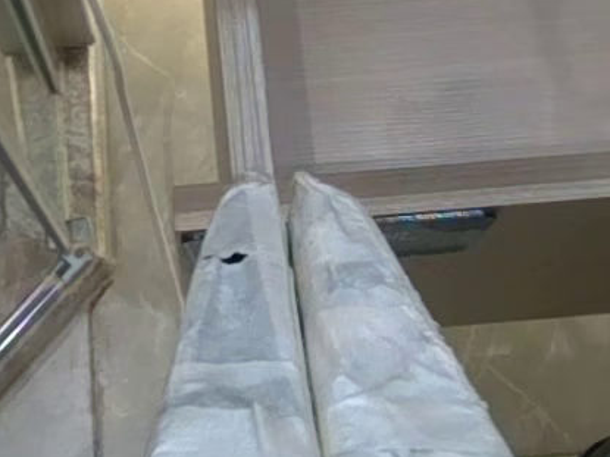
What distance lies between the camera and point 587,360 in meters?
0.730

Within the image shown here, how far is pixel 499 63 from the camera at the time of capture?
497 mm

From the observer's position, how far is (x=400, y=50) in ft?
1.620

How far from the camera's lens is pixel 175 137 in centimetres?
73.5

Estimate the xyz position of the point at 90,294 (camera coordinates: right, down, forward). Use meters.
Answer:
(-0.160, 0.047, 0.678)

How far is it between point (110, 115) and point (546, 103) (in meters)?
0.359

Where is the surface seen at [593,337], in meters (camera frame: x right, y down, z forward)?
(0.208, 0.081, 0.737)

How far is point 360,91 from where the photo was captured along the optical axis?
48.6cm

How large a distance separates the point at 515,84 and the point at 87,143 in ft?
1.079

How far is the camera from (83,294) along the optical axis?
665 mm

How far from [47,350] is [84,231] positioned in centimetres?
9.0

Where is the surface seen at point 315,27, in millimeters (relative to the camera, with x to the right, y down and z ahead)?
(1, -103, 492)

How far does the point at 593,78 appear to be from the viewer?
500 mm

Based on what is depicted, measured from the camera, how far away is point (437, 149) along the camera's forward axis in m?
0.470

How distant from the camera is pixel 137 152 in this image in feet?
2.387
